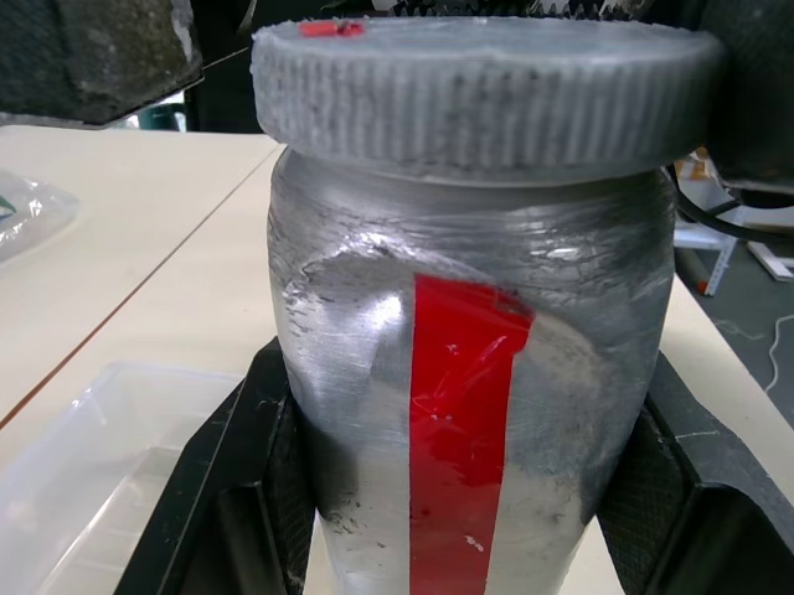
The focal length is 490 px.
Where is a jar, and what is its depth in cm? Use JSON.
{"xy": [465, 373], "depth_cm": 5.5}
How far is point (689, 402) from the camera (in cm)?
6.5
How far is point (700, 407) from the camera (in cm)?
6.5
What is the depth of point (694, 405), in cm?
6.5
